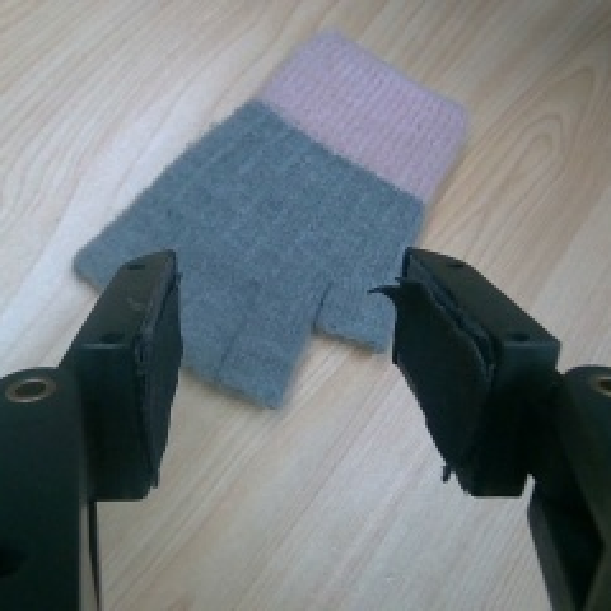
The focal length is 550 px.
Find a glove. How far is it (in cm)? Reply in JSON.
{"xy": [283, 210], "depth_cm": 21.8}
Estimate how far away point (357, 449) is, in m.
0.202
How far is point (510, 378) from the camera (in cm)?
7.8
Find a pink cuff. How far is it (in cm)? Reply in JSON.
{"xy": [337, 92], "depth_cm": 24.4}
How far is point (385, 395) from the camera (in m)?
0.209
